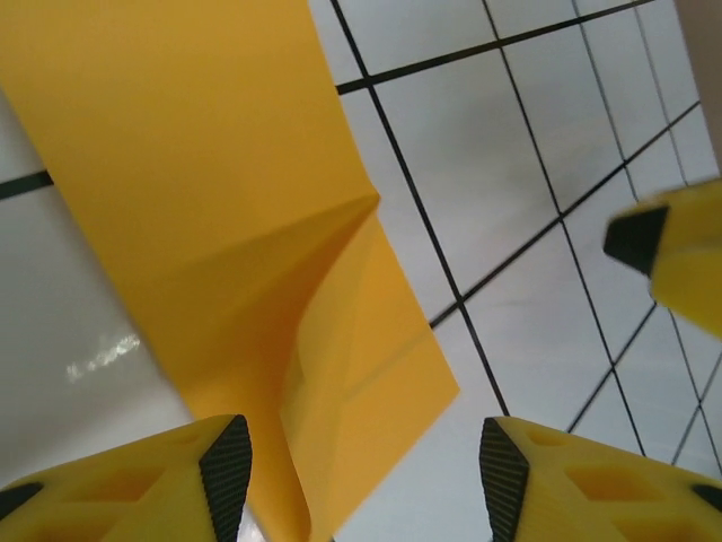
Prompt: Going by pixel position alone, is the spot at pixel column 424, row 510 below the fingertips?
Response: yes

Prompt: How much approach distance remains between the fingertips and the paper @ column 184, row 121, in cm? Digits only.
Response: 7.1

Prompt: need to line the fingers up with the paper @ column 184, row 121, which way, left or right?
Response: left

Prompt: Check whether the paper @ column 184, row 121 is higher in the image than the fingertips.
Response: yes

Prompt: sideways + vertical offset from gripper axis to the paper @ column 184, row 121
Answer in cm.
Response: left 5.4, up 5.4

